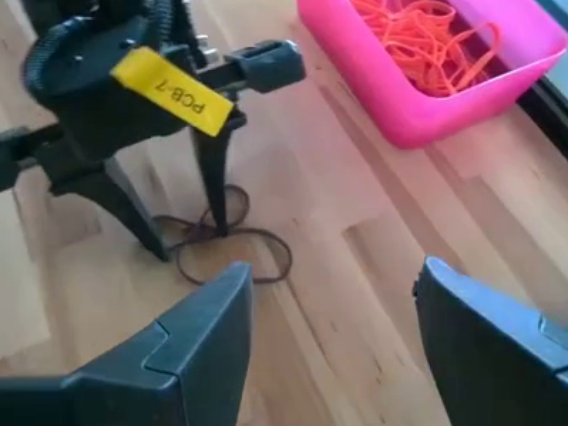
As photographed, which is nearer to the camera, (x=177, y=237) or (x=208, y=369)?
(x=208, y=369)

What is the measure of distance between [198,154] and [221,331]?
19.6 cm

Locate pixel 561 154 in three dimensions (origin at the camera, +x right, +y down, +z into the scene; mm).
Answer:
(208, -44, 338)

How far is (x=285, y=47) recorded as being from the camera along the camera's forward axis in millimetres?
244

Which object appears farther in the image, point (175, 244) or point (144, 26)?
point (175, 244)

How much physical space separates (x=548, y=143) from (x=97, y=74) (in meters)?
0.32

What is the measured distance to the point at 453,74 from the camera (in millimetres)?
349

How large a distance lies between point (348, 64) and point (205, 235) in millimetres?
162

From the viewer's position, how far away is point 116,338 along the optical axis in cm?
26.2

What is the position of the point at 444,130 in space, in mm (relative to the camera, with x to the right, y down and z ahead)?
(113, -58, 319)

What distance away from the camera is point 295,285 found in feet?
0.93

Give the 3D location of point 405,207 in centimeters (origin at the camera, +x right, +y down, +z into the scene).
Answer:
(8.2, -0.4, 31.0)

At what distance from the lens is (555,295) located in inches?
11.37

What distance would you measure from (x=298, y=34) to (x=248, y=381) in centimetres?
26.7

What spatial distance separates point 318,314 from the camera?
27.6 centimetres

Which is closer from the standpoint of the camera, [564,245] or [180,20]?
[180,20]

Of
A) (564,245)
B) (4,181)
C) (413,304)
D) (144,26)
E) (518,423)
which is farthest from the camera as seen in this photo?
(564,245)

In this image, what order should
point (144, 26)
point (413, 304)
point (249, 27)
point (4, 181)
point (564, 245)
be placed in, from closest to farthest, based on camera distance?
point (144, 26)
point (4, 181)
point (413, 304)
point (564, 245)
point (249, 27)

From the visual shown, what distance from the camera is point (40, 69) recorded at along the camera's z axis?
0.594 feet

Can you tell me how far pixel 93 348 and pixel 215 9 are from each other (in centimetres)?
27.6

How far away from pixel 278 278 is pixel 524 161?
0.20 m

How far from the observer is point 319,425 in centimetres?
24.9

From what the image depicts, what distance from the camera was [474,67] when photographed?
342mm
